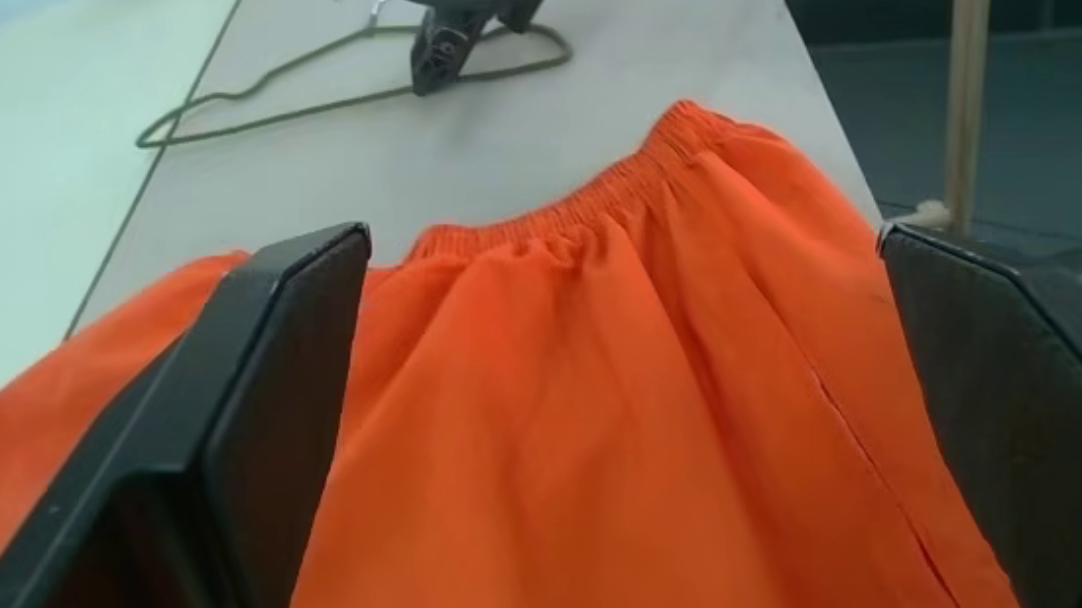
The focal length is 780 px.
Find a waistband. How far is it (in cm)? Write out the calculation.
Location: (689, 128)
Endpoints: (461, 255), (728, 120)
Size in pixels = √((728 − 461)² + (255 − 120)²) = 299 px
Physical size ≈ 12.1 cm
Depth = focal length × physical size ÷ size in pixels = 780 × 12.1 ÷ 299 = 31.6 cm
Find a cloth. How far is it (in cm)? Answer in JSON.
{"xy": [636, 416], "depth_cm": 23.1}
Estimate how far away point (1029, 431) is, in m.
0.07
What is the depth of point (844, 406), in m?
0.21
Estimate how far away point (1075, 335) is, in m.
0.07
